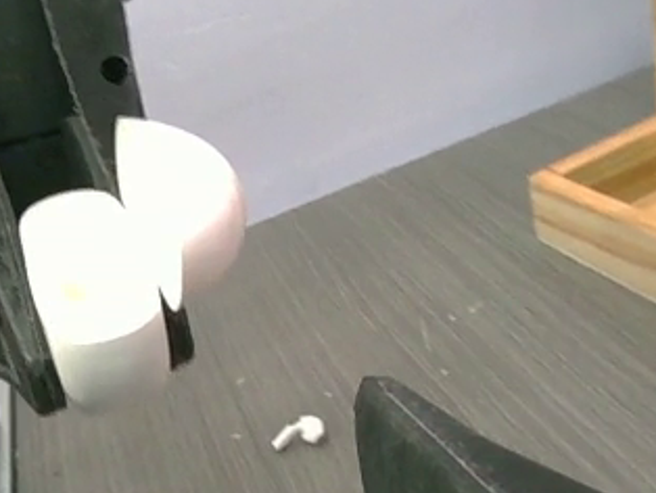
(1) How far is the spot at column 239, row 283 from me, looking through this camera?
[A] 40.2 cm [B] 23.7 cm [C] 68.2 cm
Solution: C
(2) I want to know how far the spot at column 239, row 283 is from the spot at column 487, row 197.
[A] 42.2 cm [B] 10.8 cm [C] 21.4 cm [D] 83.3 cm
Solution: C
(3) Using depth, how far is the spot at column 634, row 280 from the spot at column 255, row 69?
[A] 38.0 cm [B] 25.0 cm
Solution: A
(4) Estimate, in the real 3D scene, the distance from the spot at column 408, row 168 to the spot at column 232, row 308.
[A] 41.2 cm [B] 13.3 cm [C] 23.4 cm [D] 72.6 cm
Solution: C
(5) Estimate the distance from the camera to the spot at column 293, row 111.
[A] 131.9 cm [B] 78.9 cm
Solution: B
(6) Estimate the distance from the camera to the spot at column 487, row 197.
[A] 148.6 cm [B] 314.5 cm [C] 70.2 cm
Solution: C
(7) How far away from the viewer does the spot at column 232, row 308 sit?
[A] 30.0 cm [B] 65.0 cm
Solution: B
